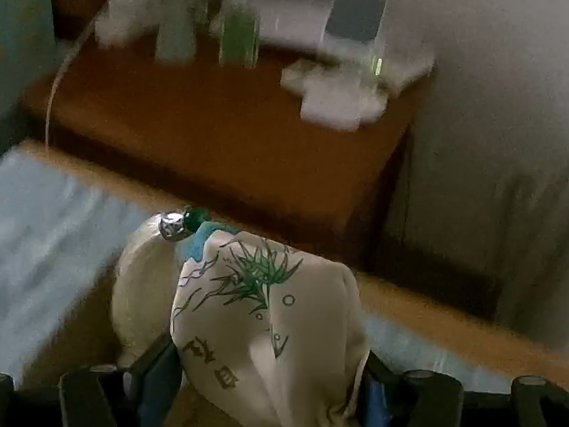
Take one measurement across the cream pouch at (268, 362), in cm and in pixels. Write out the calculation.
Real span ≈ 4.3 cm
Endpoints: (184, 373), (368, 351)
Span in pixels = √((368 - 184)² + (373 - 351)²) = 185 px
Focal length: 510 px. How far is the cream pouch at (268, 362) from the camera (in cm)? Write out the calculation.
Depth = focal length × real span / span in pixels = 510 × 4.3 / 185 = 11.9 cm
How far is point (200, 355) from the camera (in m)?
0.114
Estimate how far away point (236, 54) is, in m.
0.669
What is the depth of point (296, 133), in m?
0.579
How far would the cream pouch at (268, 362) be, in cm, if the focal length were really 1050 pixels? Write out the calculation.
Depth = focal length × real span / span in pixels = 1050 × 4.3 / 185 = 24.4 cm
